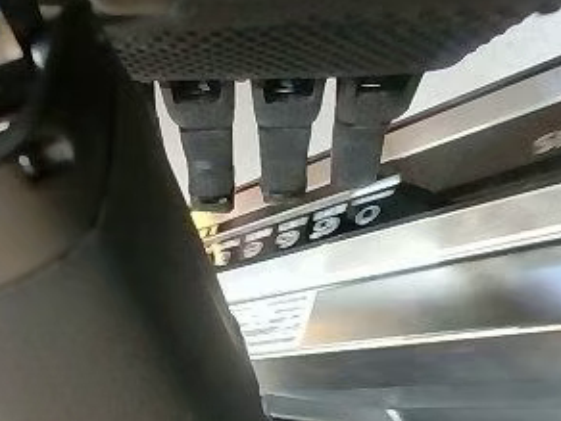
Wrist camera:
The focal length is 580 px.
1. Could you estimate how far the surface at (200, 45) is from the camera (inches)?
3.3in
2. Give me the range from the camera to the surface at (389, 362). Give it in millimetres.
144mm
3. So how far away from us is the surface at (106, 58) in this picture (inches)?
2.5in
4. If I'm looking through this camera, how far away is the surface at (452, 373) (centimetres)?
13.4cm
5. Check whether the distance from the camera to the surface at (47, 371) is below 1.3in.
no
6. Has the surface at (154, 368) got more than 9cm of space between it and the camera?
no
